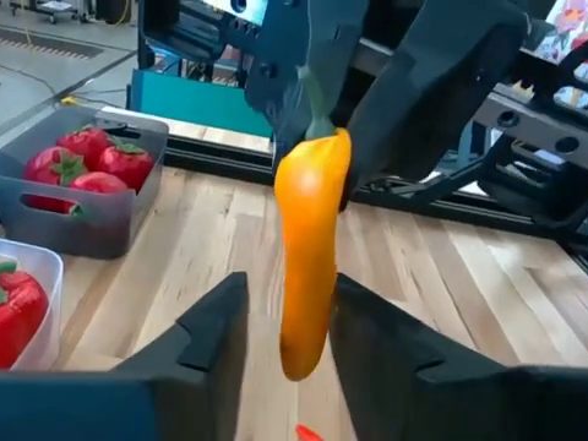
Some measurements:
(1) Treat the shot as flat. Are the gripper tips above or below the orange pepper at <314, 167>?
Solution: In the shot, the gripper tips are below the orange pepper at <314, 167>.
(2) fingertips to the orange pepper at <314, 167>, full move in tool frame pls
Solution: Getting the fingertips onto the orange pepper at <314, 167> requires moving 0.1 cm to the right, 3.9 cm up and 2.1 cm back.
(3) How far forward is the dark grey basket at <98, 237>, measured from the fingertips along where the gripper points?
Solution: The along-axis distance from the fingertips to the dark grey basket at <98, 237> works out to 25.8 cm.
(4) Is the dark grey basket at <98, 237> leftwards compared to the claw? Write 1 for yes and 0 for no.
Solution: 1
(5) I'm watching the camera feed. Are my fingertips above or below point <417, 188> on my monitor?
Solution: In the photo, the fingertips are below point <417, 188>.
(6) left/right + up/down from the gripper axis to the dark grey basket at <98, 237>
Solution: Aligning the claw with the dark grey basket at <98, 237> in the gripper's frame takes 16.2 cm to the left and 8.7 cm down.
